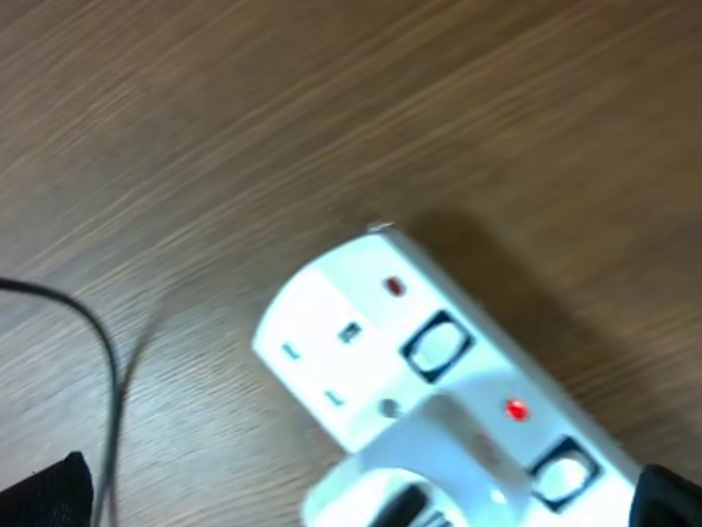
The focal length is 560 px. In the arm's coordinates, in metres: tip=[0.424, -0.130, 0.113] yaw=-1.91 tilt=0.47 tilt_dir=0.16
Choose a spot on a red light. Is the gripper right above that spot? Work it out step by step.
Red light: at (515, 408)
Spot straight below the gripper: (431, 384)
Offset right in the image ≈ 0.027 m
Offset up in the image ≈ -0.006 m
Image right, in the arm's axes = (cos(yaw), sin(yaw)) = (cos(-1.91), sin(-1.91)) = (-0.333, -0.943)
Image up, in the arm's axes = (-sin(yaw), cos(yaw)) = (0.943, -0.333)
Move = offset right × image right + offset up × image up = 0.027 × (-0.333, -0.943) + (-0.006) × (0.943, -0.333) = (-0.015, -0.023) m
Target = tip + move = (0.424, -0.130) + (-0.015, -0.023) = (0.409, -0.153) m
Distance to move = √((-0.015)² + (-0.023)²) = 0.027 m
Lined up (within 0.02 m)? 0.027 ≥ 0.02, so no
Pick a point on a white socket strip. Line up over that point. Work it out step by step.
White socket strip: at (377, 337)
Spot straight below the gripper: (431, 384)
Offset right in the image ≈ -0.019 m
Offset up in the image ≈ 0.015 m
Image right, in the arm's axes = (cos(yaw), sin(yaw)) = (cos(-1.91), sin(-1.91)) = (-0.333, -0.943)
Image up, in the arm's axes = (-sin(yaw), cos(yaw)) = (0.943, -0.333)
Move = offset right × image right + offset up × image up = -0.019 × (-0.333, -0.943) + 0.015 × (0.943, -0.333) = (0.020, 0.013) m
Target = tip + move = (0.424, -0.130) + (0.020, 0.013) = (0.444, -0.117) m
Distance to move = √(0.020² + 0.013²) = 0.024 m
Already lined up (within 0.02 m)? 0.024 ≥ 0.02, so no
